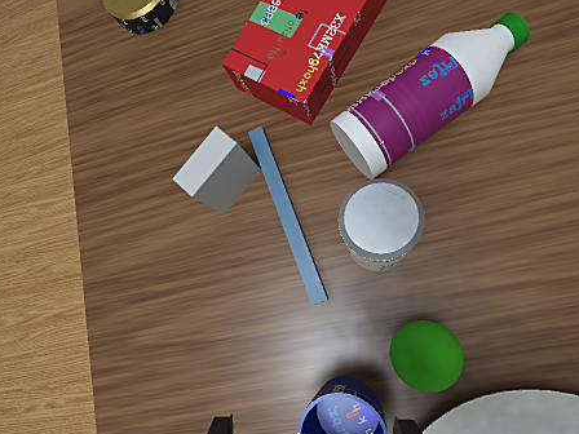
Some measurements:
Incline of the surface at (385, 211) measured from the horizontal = 0 degrees
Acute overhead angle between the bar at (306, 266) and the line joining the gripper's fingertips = 69 degrees
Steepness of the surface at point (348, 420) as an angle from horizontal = 0 degrees
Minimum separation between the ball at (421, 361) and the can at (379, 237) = 5cm
